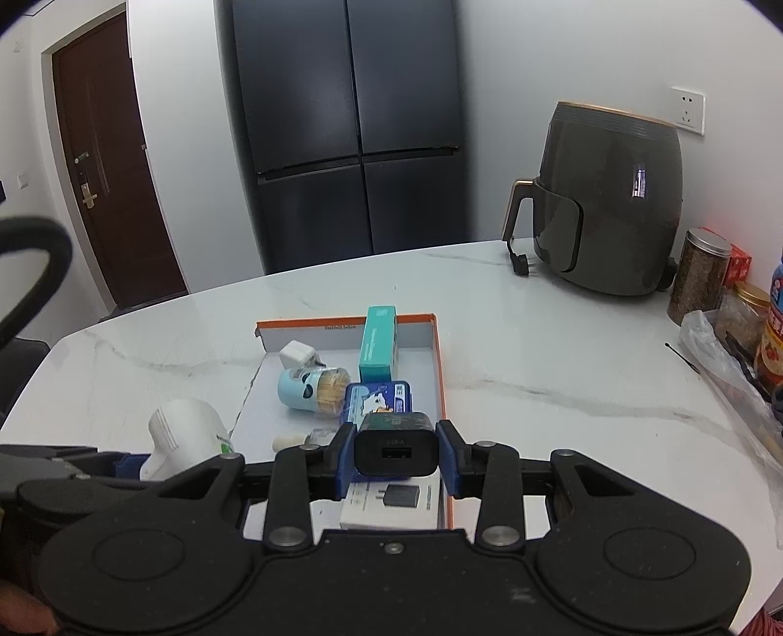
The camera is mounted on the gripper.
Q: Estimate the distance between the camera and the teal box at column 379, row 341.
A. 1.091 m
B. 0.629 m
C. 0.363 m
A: C. 0.363 m
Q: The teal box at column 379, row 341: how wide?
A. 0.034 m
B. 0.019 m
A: A. 0.034 m
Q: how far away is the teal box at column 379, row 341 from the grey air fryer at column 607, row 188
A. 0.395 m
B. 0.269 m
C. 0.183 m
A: A. 0.395 m
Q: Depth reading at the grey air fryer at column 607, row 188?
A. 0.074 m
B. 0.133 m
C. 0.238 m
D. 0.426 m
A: D. 0.426 m
